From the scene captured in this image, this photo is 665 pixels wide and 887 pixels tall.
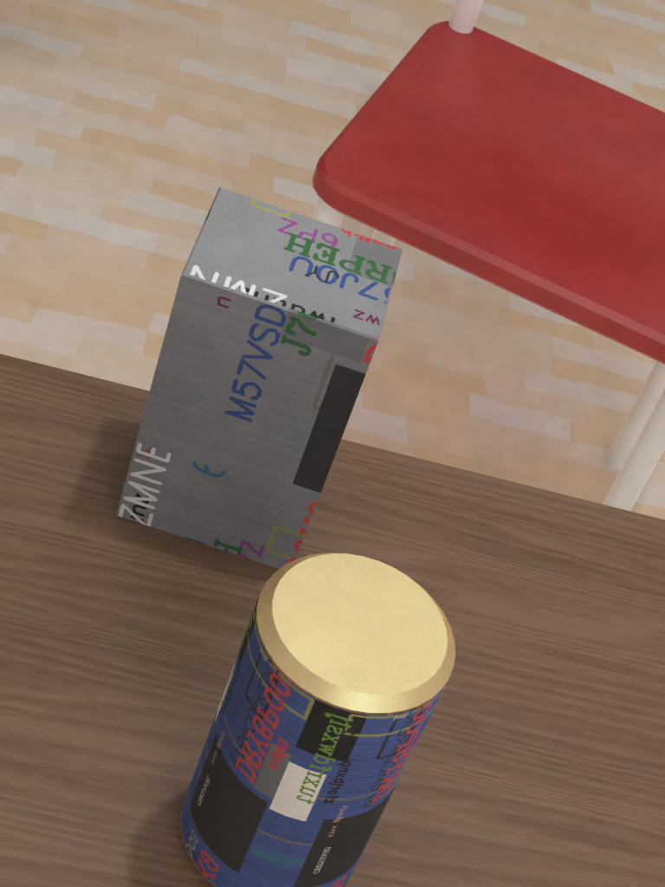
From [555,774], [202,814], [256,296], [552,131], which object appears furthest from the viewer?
[552,131]

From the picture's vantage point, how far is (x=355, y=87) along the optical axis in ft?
8.868

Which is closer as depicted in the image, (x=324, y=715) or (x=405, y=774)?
(x=324, y=715)

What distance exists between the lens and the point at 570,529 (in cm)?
79.7

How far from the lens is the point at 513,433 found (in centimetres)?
219.0

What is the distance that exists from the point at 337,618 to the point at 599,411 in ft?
5.775

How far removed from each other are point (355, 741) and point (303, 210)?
1929 millimetres

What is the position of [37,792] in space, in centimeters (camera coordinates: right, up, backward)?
(-10.5, -12.4, -61.7)

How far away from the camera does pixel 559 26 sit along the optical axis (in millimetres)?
3044

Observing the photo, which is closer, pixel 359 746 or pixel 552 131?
pixel 359 746

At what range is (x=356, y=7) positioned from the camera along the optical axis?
2.892 meters

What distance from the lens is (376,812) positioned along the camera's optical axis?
582 millimetres

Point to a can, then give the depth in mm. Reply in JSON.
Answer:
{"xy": [315, 723], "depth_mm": 535}

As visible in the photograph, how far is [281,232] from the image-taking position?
2.214 feet

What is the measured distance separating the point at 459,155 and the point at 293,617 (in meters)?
1.257

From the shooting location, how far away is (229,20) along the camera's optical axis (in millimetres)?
2746

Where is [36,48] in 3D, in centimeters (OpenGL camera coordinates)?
(-43.3, 57.9, -253.6)

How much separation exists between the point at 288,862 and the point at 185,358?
0.644 ft
